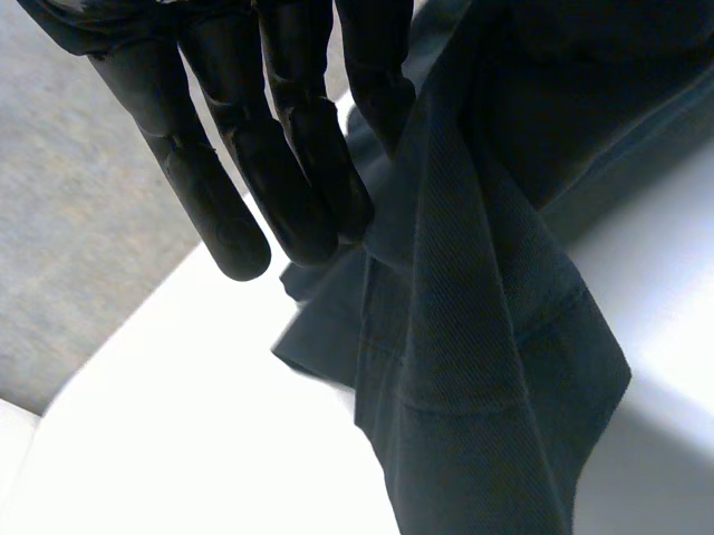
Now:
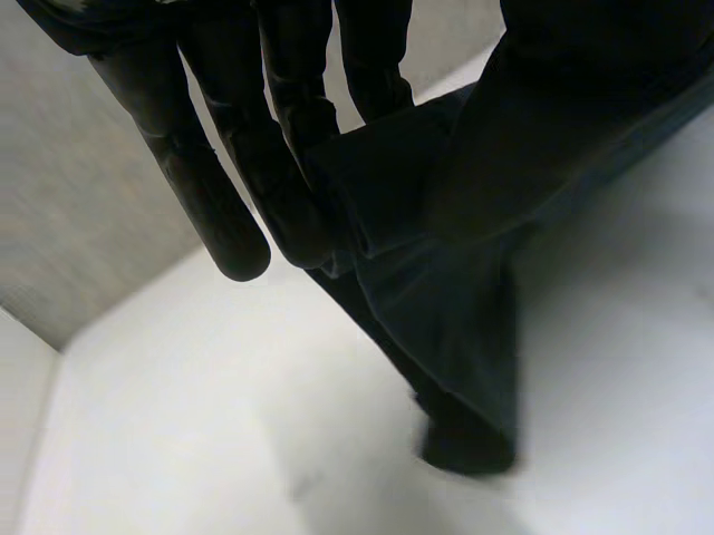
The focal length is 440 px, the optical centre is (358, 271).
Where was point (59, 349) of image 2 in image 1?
[41, 413]
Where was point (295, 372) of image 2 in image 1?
[270, 440]
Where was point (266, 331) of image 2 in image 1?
[237, 371]
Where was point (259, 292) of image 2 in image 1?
[233, 314]
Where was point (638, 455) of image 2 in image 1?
out of view
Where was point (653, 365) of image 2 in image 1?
out of view
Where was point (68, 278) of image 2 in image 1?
[30, 329]
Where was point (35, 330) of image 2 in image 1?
[5, 397]
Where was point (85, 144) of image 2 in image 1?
[7, 168]
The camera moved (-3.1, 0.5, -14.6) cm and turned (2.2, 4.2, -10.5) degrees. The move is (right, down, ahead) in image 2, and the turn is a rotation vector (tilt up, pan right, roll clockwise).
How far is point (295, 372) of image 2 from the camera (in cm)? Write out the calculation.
In image 1: (270, 440)
Lens distortion: small
Corrected for the turn = (270, 440) rotated by (-2.2, -4.2, 10.5) degrees = (202, 441)
Shift in x = 202 - 295 = -93 px
Pixels from centre = 202 - 358 = -156 px
Depth = (focal length * move right - pixels from centre * move ahead) / shift = (440 * (-3.1) - (-156) * (-14.6)) / (-93) = (-1364 - 2277.6) / (-93) = -3641.6 / (-93) = 39.2 cm
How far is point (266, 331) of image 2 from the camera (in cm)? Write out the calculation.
In image 1: (237, 371)
Lens distortion: small
Corrected for the turn = (237, 371) rotated by (-2.2, -4.2, 10.5) degrees = (182, 364)
Shift in x = 182 - 266 = -84 px
Pixels from centre = 182 - 358 = -176 px
Depth = (focal length * move right - pixels from centre * move ahead) / shift = (440 * (-3.1) - (-176) * (-14.6)) / (-84) = (-1364 - 2569.6) / (-84) = -3933.6 / (-84) = 46.8 cm
